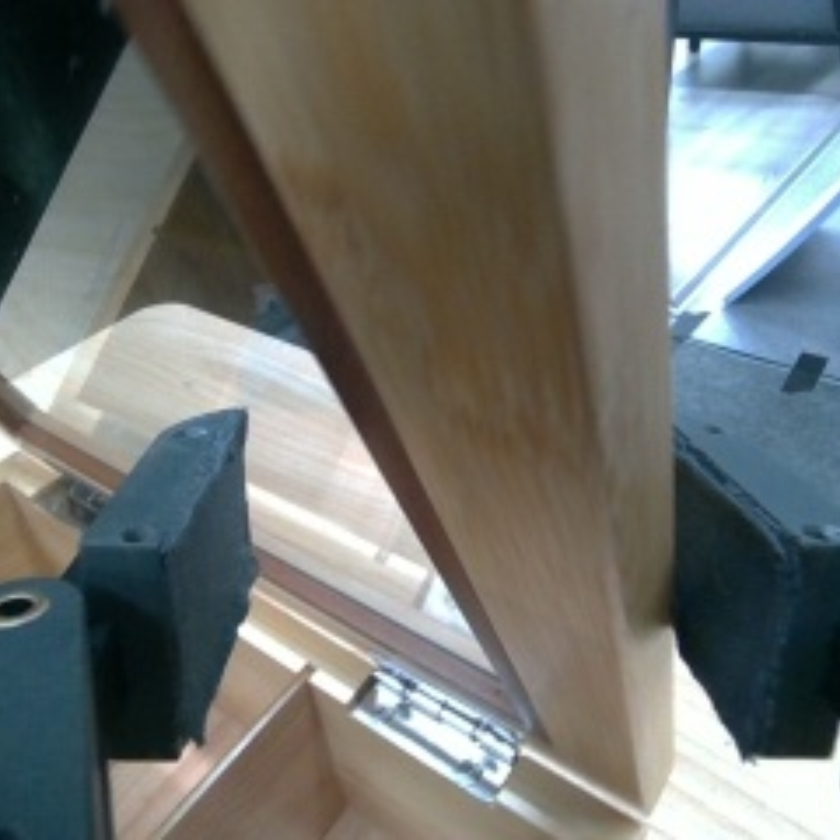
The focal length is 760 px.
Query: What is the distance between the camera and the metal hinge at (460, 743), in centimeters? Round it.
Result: It's 17 cm away.
